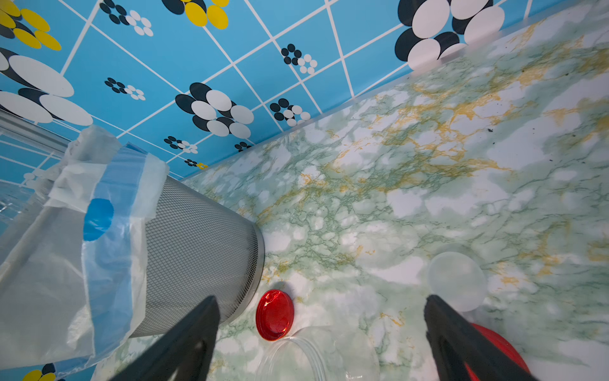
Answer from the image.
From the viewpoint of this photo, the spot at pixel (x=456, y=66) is 0.350 m away.
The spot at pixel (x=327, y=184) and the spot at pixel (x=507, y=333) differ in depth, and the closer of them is the spot at pixel (x=507, y=333).
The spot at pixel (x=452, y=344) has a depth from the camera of 0.073 m.
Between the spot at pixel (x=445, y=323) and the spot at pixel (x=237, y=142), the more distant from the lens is the spot at pixel (x=237, y=142).
